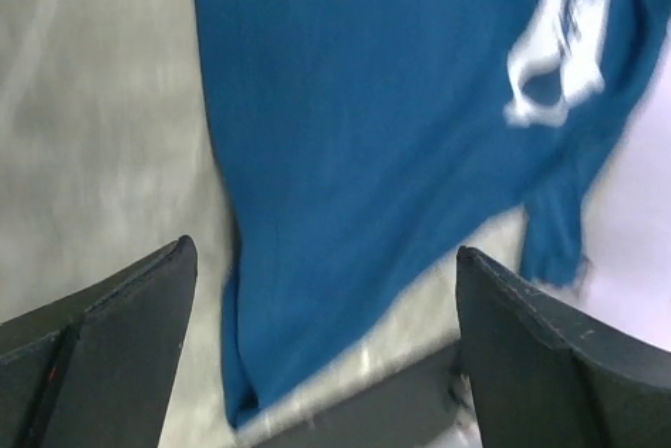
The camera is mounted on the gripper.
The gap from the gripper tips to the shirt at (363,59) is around 0.143 m.
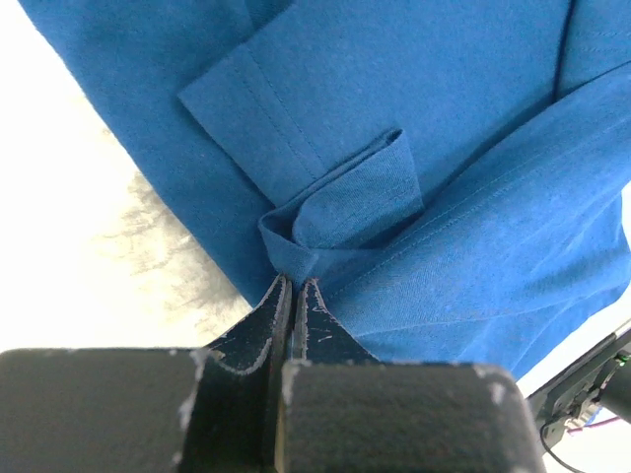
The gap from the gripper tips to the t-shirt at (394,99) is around 0.083 m.
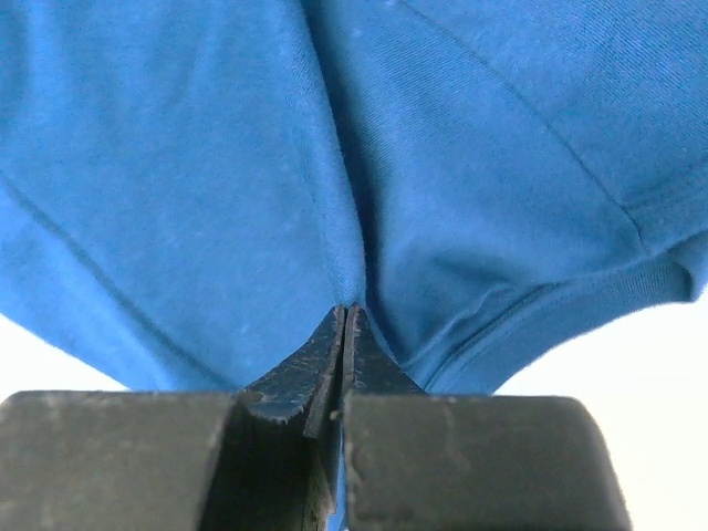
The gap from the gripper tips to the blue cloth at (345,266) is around 0.018 m.
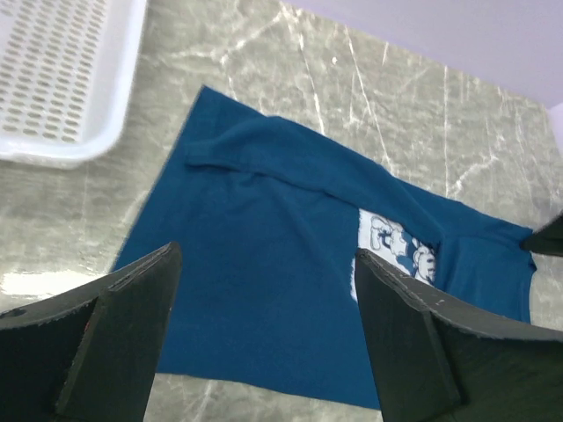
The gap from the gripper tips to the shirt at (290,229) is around 0.263 m.
